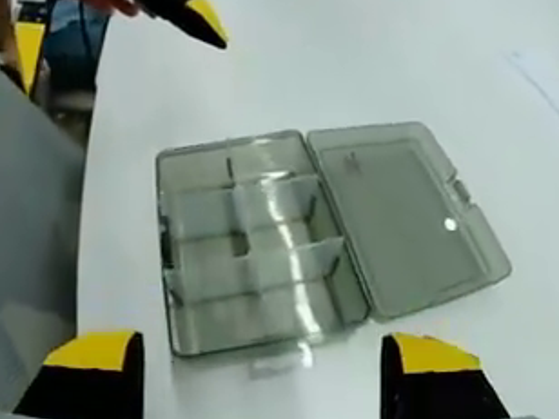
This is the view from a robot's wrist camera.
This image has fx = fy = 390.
Checking: how far is point (343, 303) from my camera right now? 24.9 centimetres
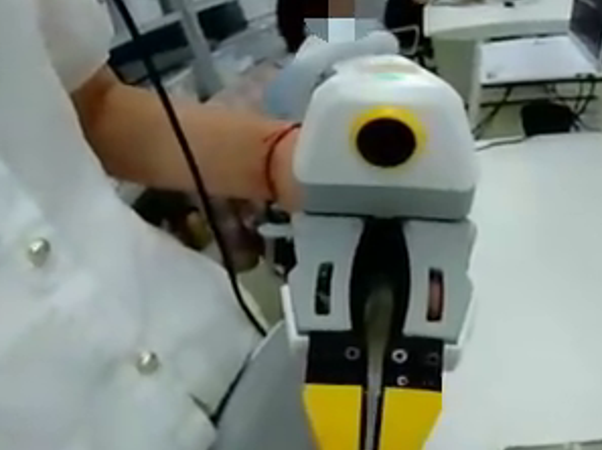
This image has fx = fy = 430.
Checking: how far is point (256, 21) from my camera right now? 296.9 centimetres
